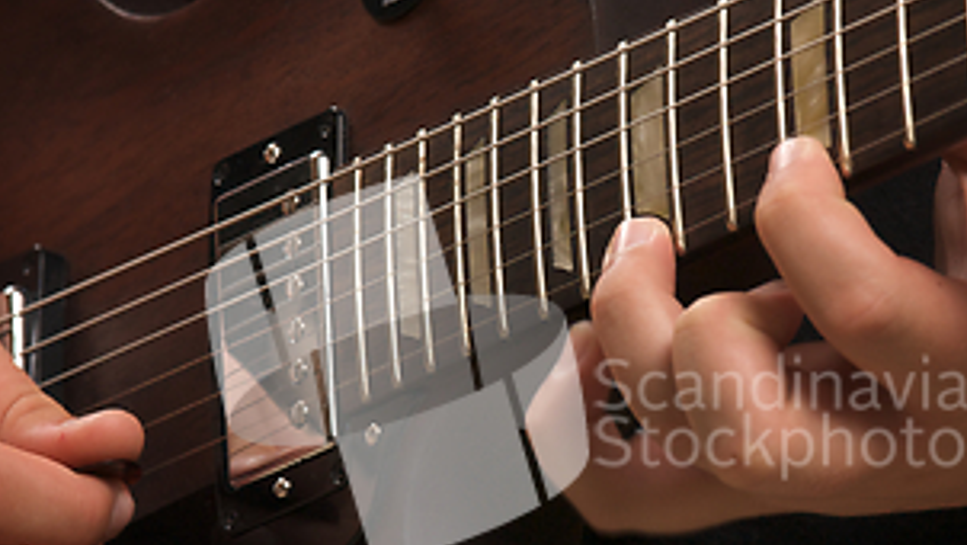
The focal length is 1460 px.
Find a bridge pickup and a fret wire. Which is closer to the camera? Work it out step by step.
Bridge pickup: pixel (40, 363), depth ~ 38.6 cm
Fret wire: pixel (392, 264), depth ~ 31.8 cm
Depths: 31.8 < 38.6
Answer: fret wire
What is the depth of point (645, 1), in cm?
32.6
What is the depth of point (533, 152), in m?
0.30
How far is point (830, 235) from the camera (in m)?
0.24
